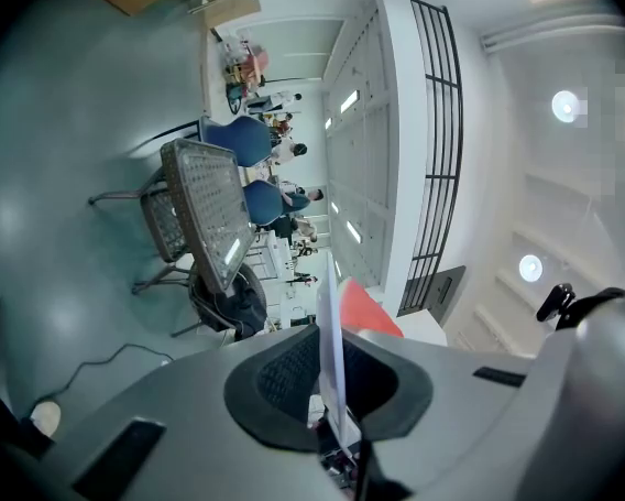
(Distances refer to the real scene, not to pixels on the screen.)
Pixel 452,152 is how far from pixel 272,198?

286 cm

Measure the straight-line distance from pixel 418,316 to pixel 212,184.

449 cm

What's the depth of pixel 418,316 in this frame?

342 cm

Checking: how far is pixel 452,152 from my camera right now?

190 cm

